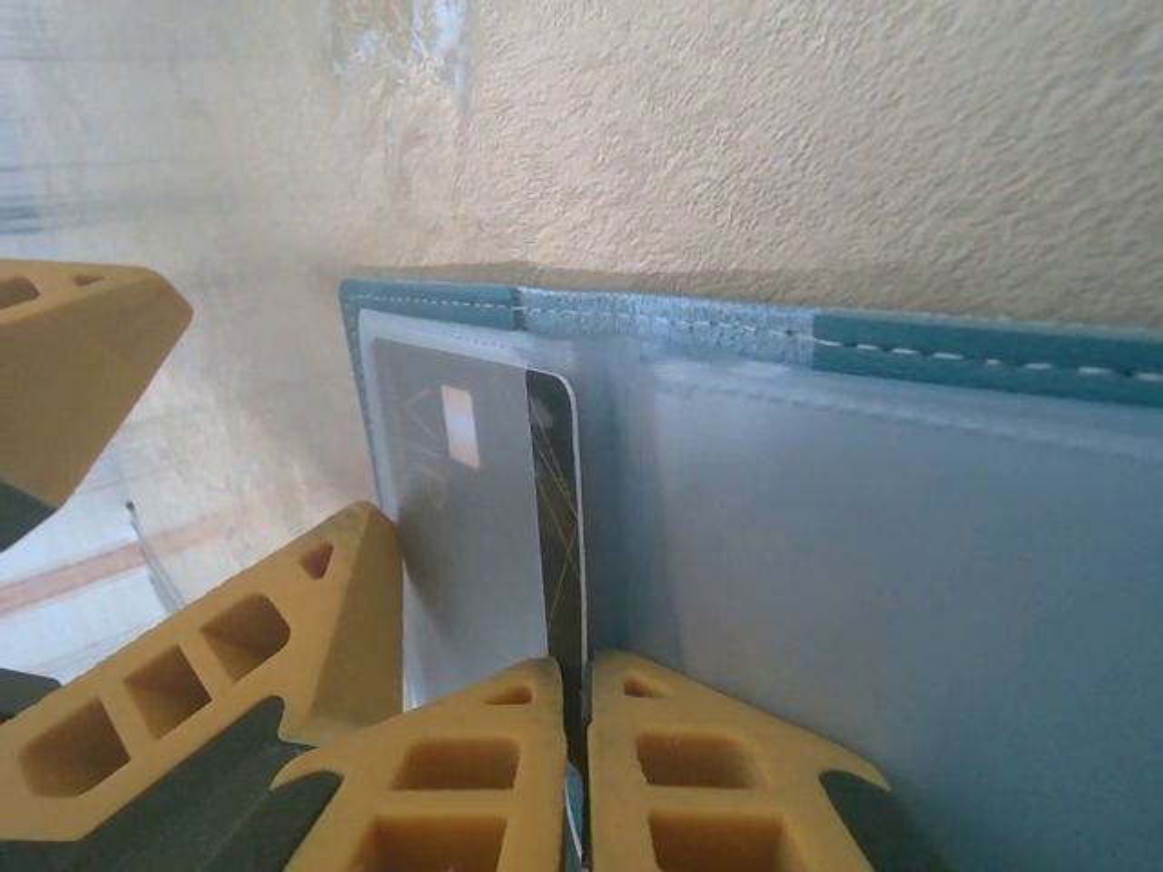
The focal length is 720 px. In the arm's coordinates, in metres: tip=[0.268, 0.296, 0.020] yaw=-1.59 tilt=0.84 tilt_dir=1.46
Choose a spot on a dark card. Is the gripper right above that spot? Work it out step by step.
Dark card: pixel (555, 529)
Where the gripper would land: (611, 671)
Error right in the image ≈ -0.007 m
Error up in the image ≈ 0.020 m
Image right, in the arm's axes = (cos(yaw), sin(yaw)) = (cos(-1.59), sin(-1.59)) = (-0.019, -1.000)
Image up, in the arm's axes = (-sin(yaw), cos(yaw)) = (1.000, -0.019)
Move = error right × image right + error up × image up = -0.007 × (-0.019, -1.000) + 0.020 × (1.000, -0.019) = (0.020, 0.007) m
Goal = tip + move = (0.268, 0.296) + (0.020, 0.007) = (0.288, 0.303) m
Length of the move = √(0.020² + 0.007²) = 0.021 m
Lined up (within 0.02 m)? 0.021 ≥ 0.02, so no
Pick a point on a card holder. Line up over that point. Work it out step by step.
Card holder: pixel (909, 600)
Where the gripper would land: (611, 671)
Error right in the image ≈ 0.035 m
Error up in the image ≈ 0.030 m
Image right, in the arm's axes = (cos(yaw), sin(yaw)) = (cos(-1.59), sin(-1.59)) = (-0.019, -1.000)
Image up, in the arm's axes = (-sin(yaw), cos(yaw)) = (1.000, -0.019)
Move = error right × image right + error up × image up = 0.035 × (-0.019, -1.000) + 0.030 × (1.000, -0.019) = (0.029, -0.036) m
Goal = tip + move = (0.268, 0.296) + (0.029, -0.036) = (0.297, 0.260) m
Length of the move = √(0.029² + (-0.036)²) = 0.046 m
Lined up before moving (within 0.02 m)? 0.046 ≥ 0.02, so no
